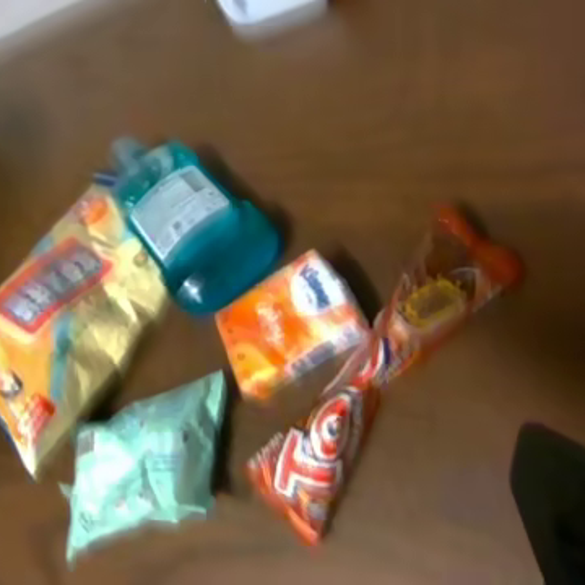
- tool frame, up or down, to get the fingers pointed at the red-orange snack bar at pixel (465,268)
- down
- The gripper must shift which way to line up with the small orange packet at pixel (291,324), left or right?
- right
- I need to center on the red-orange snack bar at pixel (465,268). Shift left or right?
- right
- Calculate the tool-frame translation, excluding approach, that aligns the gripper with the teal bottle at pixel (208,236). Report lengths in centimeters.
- 1.3 cm to the left, 3.3 cm down
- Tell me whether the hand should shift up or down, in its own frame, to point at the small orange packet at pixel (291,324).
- down
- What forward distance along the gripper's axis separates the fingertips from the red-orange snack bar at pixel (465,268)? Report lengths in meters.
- 0.156 m
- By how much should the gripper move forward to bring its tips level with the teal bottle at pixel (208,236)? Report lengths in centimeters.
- 23.6 cm
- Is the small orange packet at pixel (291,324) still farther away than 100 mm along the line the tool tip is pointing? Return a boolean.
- true
